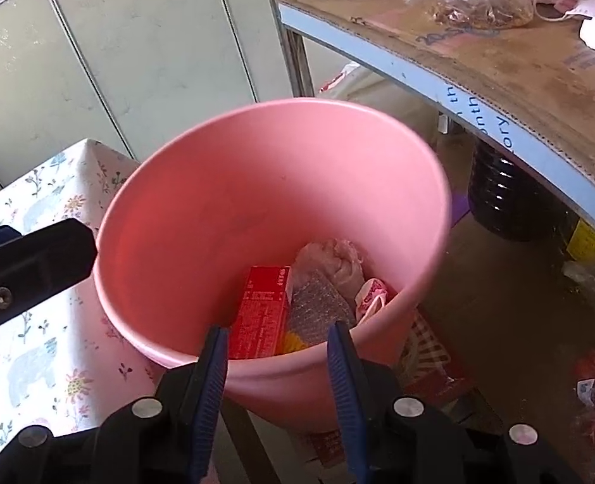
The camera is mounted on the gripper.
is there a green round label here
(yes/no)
No.
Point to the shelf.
x=560, y=89
